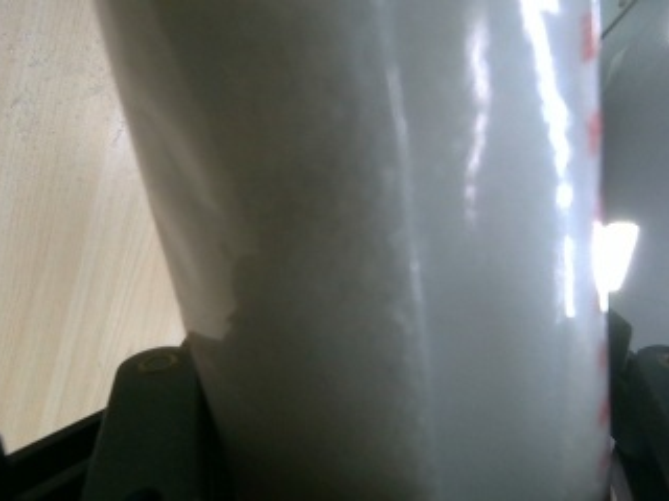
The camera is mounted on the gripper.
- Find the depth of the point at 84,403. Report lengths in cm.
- 27.8 cm
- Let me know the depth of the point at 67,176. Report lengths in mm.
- 211 mm
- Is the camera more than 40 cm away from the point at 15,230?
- no
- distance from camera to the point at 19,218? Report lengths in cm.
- 19.4 cm
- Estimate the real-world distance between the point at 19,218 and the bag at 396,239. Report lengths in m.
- 0.201 m
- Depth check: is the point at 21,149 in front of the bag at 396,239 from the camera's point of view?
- no
